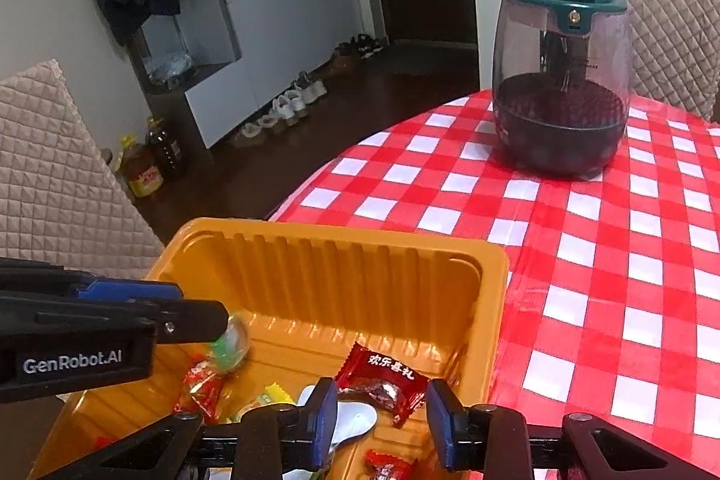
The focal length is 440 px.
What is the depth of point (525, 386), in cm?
23.9
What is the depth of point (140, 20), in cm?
150.1
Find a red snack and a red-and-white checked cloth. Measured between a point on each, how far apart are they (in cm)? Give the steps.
Red snack: at (371, 376), depth: about 24.2 cm
Red-and-white checked cloth: at (674, 300), depth: about 25.9 cm
Gap across the image: about 21.8 cm
Depth gap = 25.9 - 24.2 = 1.7 cm
Straight-line distance = sqrt(gap across the image^2 + depth gap^2) = sqrt(21.8^2 + 1.7^2) = 21.9 cm
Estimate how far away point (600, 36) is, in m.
0.258
